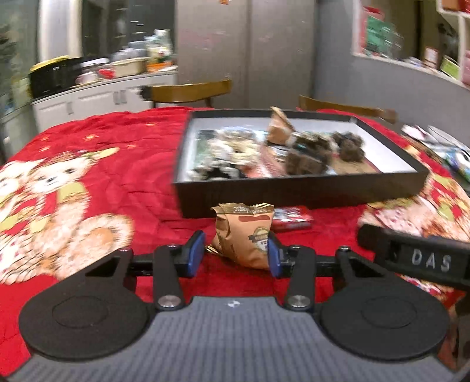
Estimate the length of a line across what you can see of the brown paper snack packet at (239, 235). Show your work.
Physical size ≈ 4.1 cm
Edges: (237, 264), (243, 204)
Apparent size = sqrt((243 - 237)^2 + (264 - 204)^2) = 60 px
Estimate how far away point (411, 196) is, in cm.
23.2
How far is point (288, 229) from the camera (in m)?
0.19
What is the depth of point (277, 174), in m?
0.26
